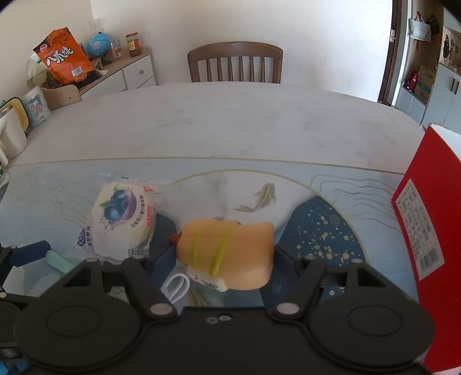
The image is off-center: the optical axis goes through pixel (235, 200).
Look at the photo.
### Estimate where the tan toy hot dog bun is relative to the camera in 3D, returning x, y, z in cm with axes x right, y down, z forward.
(0.0, 3.1, 11.5)

